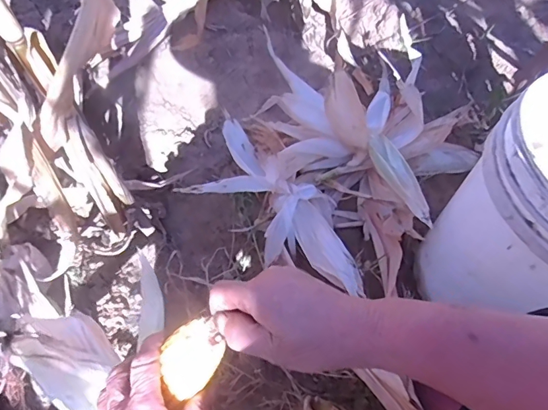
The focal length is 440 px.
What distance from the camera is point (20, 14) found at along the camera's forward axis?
1.243m

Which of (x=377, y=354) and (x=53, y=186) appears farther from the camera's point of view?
(x=53, y=186)

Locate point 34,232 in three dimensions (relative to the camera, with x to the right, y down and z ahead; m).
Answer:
(-0.487, 0.056, 0.887)

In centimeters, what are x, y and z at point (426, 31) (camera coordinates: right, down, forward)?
(42.1, -48.1, 120.6)

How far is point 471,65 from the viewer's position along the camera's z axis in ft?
3.815

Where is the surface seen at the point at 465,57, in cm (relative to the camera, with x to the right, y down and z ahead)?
(51.4, -39.7, 116.8)

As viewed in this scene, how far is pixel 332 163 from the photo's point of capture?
0.898 metres

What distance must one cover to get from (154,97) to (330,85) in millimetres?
511

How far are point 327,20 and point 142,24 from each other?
0.531 meters

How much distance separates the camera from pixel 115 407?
1.056 ft

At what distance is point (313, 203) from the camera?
0.830m

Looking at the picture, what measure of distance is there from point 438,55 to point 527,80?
0.305 metres

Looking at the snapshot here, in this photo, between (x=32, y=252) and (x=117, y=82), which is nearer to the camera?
(x=32, y=252)

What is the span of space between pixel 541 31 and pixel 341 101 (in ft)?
2.690

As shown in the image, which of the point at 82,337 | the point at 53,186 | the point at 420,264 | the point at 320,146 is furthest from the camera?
the point at 320,146

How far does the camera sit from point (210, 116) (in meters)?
1.074

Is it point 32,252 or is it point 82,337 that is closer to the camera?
point 82,337

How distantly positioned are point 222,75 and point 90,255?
1.797ft

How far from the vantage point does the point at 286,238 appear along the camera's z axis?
0.791 m

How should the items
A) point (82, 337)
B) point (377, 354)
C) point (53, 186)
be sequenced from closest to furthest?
point (377, 354), point (82, 337), point (53, 186)

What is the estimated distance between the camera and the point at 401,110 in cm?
90.7

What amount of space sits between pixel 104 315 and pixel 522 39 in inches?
50.36

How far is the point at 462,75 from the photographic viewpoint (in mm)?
1159
